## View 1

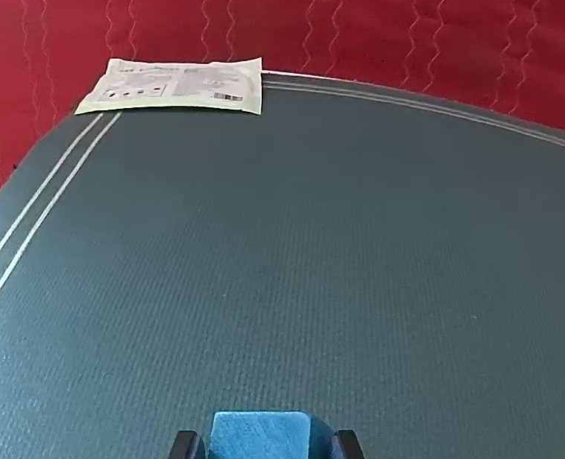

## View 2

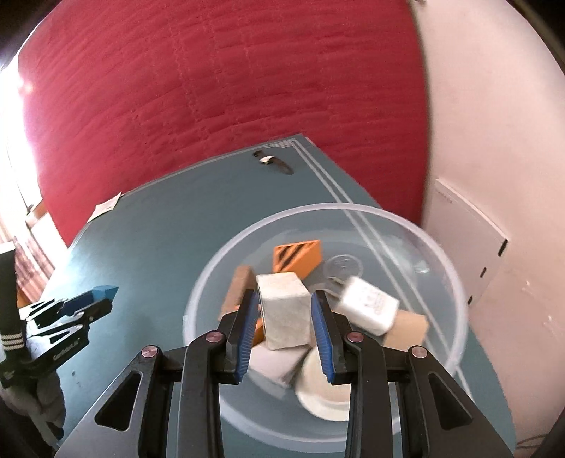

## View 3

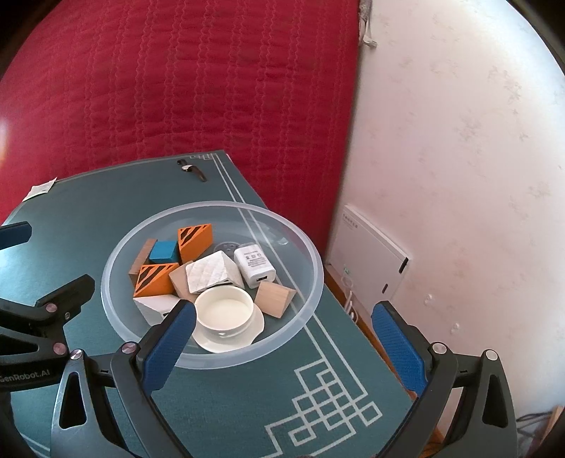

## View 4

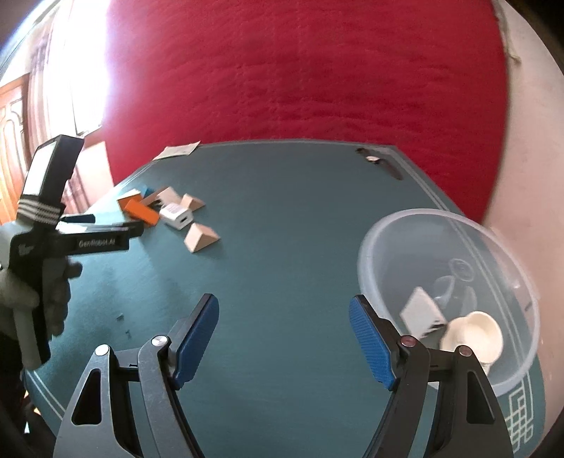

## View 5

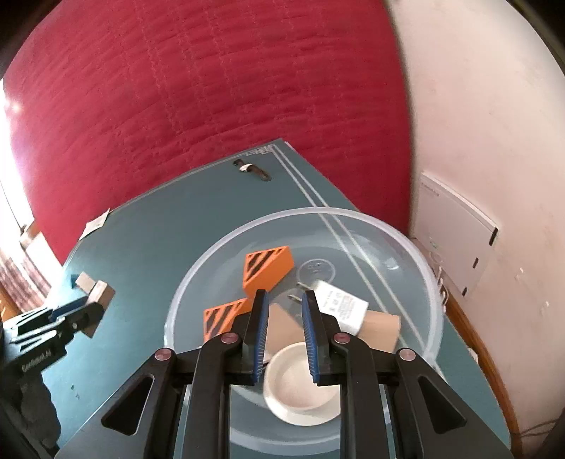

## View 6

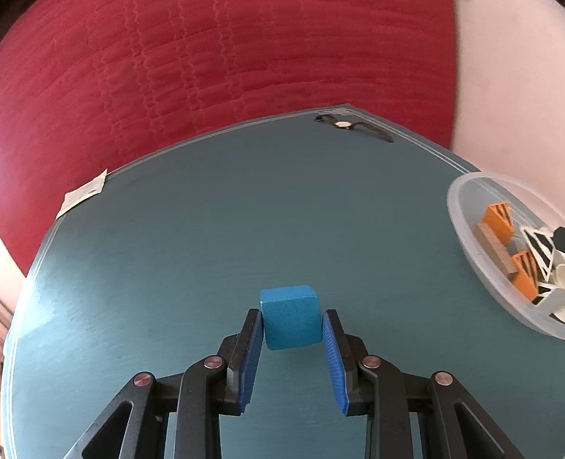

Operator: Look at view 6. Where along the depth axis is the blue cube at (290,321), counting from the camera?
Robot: 11.9 centimeters
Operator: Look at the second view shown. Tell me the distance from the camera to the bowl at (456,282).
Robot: 12.9 centimeters
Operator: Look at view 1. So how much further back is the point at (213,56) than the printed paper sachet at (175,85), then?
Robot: 7.3 centimeters
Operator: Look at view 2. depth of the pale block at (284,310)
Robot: 11.8 centimeters
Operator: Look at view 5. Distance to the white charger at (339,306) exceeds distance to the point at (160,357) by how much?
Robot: 8.7 centimeters
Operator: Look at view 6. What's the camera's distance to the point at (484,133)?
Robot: 60.1 centimeters
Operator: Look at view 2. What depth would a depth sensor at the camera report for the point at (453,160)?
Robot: 55.6 centimeters
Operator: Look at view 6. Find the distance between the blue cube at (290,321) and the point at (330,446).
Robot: 7.8 centimeters
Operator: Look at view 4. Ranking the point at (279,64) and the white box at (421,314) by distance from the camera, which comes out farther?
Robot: the point at (279,64)
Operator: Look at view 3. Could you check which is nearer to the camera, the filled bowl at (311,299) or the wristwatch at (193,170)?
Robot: the filled bowl
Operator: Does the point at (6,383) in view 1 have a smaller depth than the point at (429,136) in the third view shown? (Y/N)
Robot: Y
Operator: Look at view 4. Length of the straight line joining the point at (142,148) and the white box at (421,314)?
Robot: 97.6 centimeters
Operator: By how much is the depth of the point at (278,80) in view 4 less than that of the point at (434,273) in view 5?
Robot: 25.8 centimeters
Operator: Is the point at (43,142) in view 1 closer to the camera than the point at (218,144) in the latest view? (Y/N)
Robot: Y
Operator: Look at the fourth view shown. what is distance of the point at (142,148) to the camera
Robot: 69.8 centimeters
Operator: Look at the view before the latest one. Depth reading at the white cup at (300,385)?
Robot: 11.6 centimeters
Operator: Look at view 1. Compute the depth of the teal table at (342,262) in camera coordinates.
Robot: 21.7 centimeters
